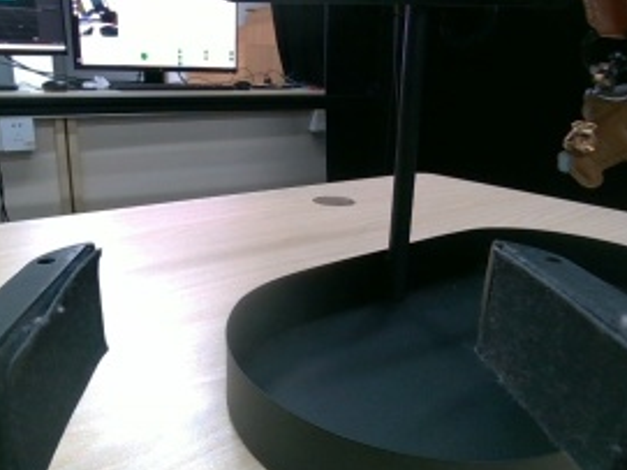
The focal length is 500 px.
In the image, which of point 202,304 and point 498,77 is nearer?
point 202,304

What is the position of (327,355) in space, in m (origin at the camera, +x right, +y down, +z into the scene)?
(0.006, 0.061, 0.256)

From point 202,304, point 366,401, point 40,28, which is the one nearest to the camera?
point 366,401

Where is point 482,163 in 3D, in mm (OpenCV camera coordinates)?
(398, -172, 1271)

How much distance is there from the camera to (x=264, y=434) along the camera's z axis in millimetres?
179

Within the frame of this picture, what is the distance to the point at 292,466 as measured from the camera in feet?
0.570

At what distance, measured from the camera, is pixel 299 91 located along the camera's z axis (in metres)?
1.637

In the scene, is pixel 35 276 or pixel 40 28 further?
pixel 40 28

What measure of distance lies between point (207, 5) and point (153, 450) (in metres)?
1.807

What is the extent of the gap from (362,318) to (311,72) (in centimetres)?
159.9

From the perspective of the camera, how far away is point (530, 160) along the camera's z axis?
46.36 inches

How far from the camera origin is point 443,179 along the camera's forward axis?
73.6 cm

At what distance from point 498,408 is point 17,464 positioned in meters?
0.206

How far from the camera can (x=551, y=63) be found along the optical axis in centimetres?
111.4

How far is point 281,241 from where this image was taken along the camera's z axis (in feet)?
1.436

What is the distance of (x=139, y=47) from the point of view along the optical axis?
1.653 m

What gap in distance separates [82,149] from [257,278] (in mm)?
1205

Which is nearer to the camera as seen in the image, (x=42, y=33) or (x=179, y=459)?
(x=179, y=459)

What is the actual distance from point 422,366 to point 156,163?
1.365 m

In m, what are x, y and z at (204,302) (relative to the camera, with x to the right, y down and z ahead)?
(-0.069, 0.043, 0.313)

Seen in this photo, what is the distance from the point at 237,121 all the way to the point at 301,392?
4.746ft

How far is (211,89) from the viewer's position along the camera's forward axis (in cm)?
156.8

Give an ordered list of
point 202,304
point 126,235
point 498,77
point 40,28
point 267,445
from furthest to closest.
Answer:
point 40,28 → point 498,77 → point 126,235 → point 202,304 → point 267,445
